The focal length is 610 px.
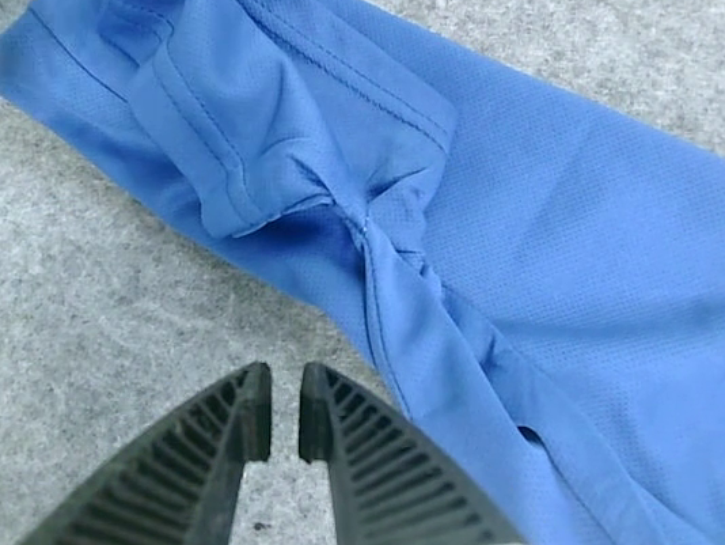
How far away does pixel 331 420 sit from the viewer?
0.355 feet

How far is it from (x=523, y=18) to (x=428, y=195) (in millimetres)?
81

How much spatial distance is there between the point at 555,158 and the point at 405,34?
0.066m

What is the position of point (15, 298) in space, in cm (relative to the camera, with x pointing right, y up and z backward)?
(-11.4, -0.8, -19.7)

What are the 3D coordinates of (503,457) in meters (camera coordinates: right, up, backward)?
(0.035, -0.046, -0.157)

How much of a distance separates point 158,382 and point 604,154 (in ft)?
0.525

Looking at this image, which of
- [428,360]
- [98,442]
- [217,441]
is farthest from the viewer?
[98,442]

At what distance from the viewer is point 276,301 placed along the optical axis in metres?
0.198

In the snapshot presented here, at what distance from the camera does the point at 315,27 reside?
208 mm

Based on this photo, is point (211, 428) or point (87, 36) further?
point (87, 36)

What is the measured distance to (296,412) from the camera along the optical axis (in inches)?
7.43

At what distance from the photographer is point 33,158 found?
209 mm

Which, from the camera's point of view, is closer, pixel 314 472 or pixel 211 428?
pixel 211 428

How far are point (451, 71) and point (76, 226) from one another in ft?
0.447

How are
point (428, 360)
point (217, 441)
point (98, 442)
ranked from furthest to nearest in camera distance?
point (98, 442) → point (428, 360) → point (217, 441)

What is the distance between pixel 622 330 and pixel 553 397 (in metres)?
0.036

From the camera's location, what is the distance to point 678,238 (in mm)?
199

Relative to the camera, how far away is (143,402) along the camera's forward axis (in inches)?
7.45

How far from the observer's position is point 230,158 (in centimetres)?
16.9

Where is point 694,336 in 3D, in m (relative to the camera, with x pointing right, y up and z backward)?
(0.098, -0.019, -0.190)

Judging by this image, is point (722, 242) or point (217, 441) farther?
point (722, 242)

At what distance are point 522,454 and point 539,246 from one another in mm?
69

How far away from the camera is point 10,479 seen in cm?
18.4
